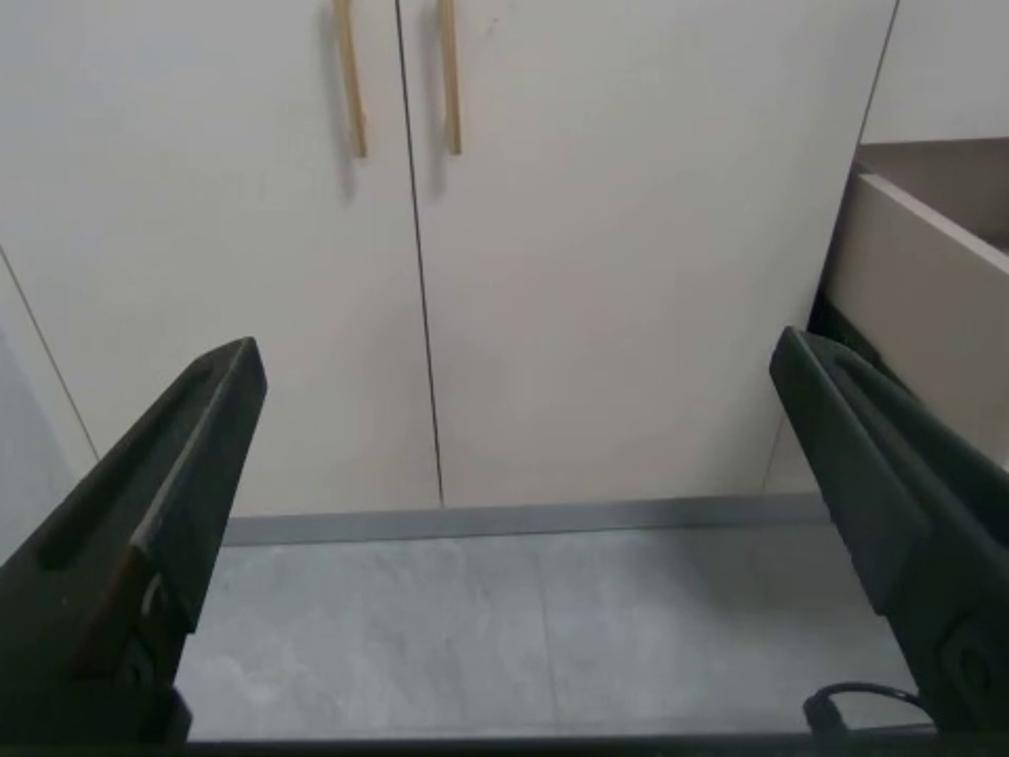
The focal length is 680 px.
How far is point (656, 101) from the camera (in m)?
0.587
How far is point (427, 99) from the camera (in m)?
0.580
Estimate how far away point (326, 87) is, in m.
0.573
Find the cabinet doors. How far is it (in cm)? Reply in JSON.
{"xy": [598, 251], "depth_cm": 66.8}
